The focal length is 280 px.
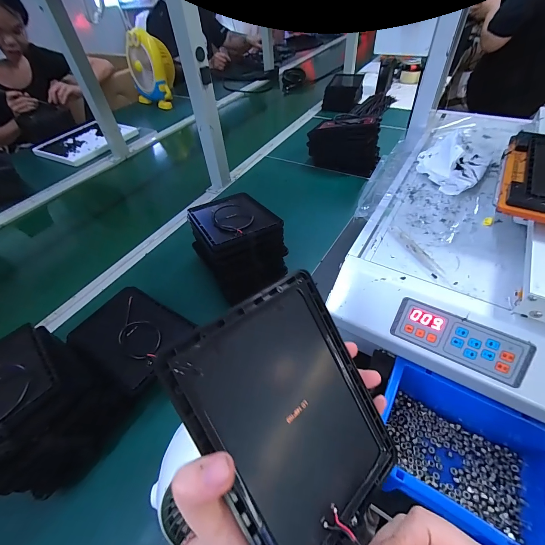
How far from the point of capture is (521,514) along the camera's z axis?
27.3 centimetres

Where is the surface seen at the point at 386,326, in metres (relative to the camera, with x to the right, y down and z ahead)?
(0.123, 0.058, 0.304)

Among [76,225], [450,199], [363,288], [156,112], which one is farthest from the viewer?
[156,112]

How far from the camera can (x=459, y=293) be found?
29.1cm

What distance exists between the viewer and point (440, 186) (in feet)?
1.386

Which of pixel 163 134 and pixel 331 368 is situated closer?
pixel 331 368

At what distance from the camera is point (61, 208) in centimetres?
96.7

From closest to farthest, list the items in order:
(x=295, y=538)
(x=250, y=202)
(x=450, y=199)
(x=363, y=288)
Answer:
(x=295, y=538)
(x=363, y=288)
(x=450, y=199)
(x=250, y=202)

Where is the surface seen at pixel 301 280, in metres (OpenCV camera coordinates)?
(0.020, 0.006, 0.200)

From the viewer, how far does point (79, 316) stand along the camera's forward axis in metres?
0.523

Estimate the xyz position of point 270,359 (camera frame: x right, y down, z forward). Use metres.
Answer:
(-0.001, 0.056, 0.181)

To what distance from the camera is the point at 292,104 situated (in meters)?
1.753

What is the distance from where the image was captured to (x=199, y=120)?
665mm

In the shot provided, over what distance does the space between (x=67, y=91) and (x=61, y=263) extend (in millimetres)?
714

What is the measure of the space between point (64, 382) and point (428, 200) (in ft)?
1.684

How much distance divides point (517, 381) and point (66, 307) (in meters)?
0.667

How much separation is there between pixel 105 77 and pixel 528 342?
176.0 cm

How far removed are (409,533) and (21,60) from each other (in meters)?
1.773

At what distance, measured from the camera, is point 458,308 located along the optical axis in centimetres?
28.1

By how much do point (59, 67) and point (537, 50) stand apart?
2.534 metres

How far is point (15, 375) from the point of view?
320 millimetres

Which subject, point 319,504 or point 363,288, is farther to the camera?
point 363,288

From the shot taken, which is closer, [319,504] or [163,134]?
[319,504]
